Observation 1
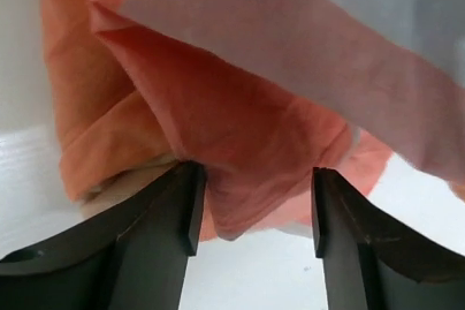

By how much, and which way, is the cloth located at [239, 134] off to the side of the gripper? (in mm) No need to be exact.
5 mm left
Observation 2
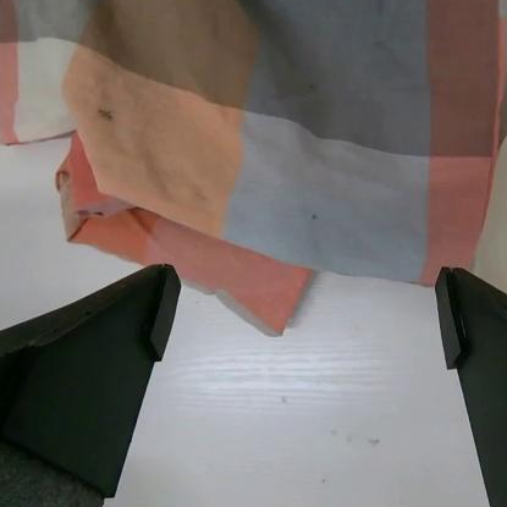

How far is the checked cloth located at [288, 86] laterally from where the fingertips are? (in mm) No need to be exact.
14 mm left
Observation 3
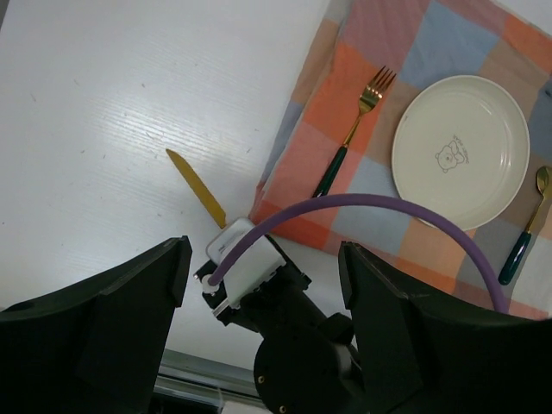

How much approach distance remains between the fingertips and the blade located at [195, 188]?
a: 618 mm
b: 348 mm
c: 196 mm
c
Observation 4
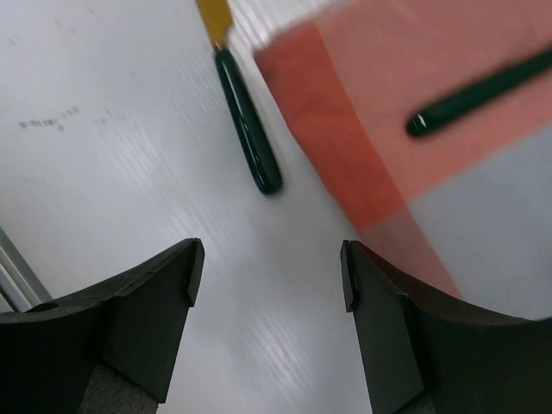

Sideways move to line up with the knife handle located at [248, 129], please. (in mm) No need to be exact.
13 mm left
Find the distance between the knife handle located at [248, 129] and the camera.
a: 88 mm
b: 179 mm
b
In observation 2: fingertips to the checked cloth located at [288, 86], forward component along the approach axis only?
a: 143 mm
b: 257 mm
a
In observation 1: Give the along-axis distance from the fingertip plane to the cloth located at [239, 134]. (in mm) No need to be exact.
8 mm
